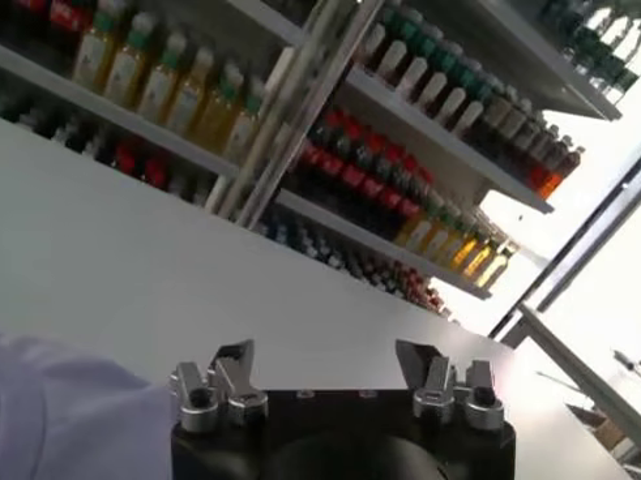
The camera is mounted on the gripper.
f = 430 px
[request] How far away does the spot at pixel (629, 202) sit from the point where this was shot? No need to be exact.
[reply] The spot at pixel (629, 202) sits about 2.4 m away.
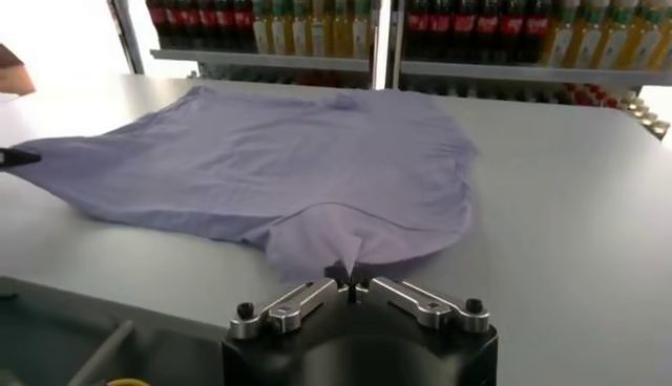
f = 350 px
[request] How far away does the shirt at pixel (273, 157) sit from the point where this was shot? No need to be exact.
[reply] The shirt at pixel (273, 157) sits about 0.5 m away.
